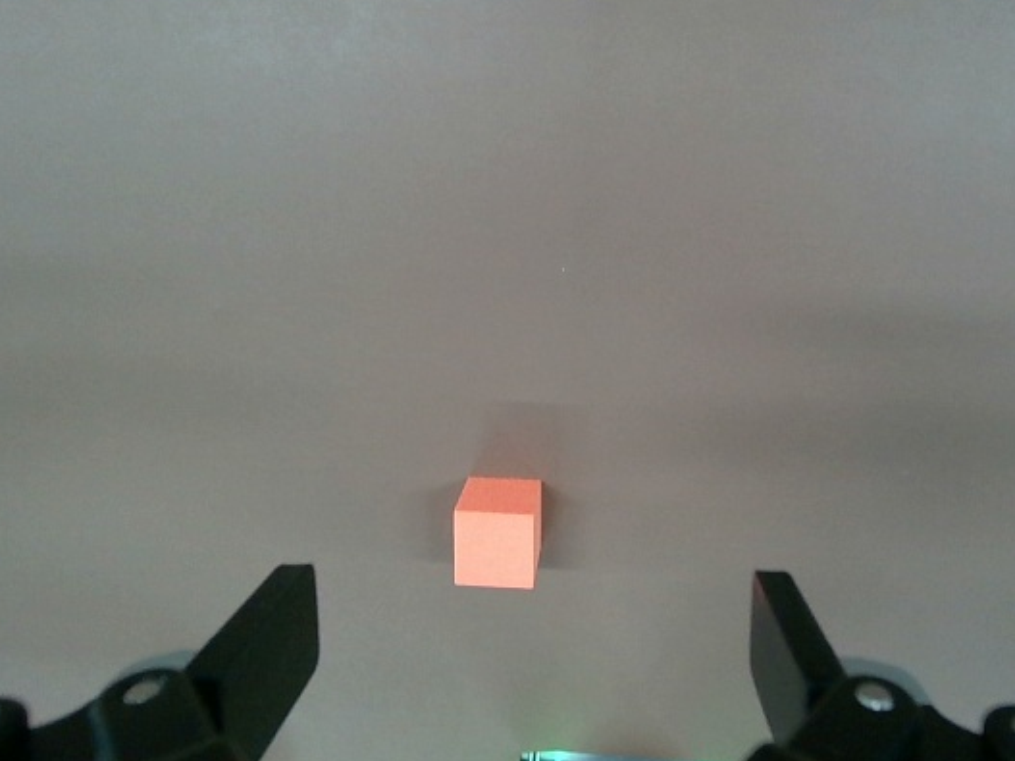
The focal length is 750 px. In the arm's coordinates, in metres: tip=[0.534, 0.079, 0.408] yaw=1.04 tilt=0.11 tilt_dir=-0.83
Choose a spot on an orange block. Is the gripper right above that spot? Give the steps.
Orange block: pixel (497, 532)
Spot straight below the gripper: (588, 272)
Offset right in the picture ≈ -0.068 m
Offset up in the picture ≈ -0.190 m
Picture right, in the arm's axes = (cos(yaw), sin(yaw)) = (cos(1.04), sin(1.04)) = (0.506, 0.862)
Picture up, in the arm's axes = (-sin(yaw), cos(yaw)) = (-0.862, 0.506)
Move = offset right × picture right + offset up × picture up = -0.068 × (0.506, 0.862) + (-0.190) × (-0.862, 0.506) = (0.129, -0.155) m
New position = tip + move = (0.534, 0.079) + (0.129, -0.155) = (0.663, -0.076) m
Distance to move = √(0.129² + (-0.155)²) = 0.202 m
Lined up (within 0.02 m)? 0.202 ≥ 0.02, so no
